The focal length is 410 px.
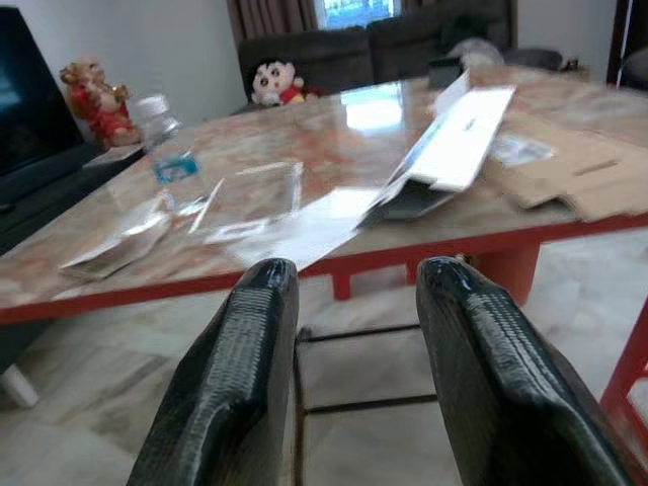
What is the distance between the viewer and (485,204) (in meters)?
0.38

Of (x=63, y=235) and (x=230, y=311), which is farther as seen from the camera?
(x=63, y=235)

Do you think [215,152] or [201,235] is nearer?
[201,235]

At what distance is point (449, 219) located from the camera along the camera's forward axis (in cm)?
36.7

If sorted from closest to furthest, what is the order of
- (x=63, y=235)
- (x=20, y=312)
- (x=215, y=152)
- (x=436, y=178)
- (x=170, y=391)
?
(x=170, y=391) < (x=436, y=178) < (x=20, y=312) < (x=63, y=235) < (x=215, y=152)

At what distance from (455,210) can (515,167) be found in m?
0.10

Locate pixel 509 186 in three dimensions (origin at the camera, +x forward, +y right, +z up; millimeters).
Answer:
(386, 171, 54)

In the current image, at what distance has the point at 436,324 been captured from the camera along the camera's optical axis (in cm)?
8.3

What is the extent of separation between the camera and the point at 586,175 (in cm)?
36.9

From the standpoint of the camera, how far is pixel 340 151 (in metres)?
0.61

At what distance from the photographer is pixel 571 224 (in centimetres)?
33.0

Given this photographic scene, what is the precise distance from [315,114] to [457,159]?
58.5 cm

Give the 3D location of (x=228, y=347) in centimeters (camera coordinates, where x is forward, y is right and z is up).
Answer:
(6.1, -1.4, -1.5)

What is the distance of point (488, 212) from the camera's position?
0.36m

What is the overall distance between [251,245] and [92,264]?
0.17 metres

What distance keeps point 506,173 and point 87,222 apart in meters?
0.55

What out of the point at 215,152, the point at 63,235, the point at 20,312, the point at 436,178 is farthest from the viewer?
the point at 215,152

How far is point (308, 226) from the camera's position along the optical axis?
16.23 inches

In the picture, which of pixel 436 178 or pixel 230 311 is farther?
pixel 436 178

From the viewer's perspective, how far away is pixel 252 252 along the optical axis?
1.267 ft

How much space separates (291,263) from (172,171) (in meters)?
0.45

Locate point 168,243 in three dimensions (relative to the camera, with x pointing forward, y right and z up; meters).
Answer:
(0.444, -0.170, 0.001)

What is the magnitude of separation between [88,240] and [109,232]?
2.6cm
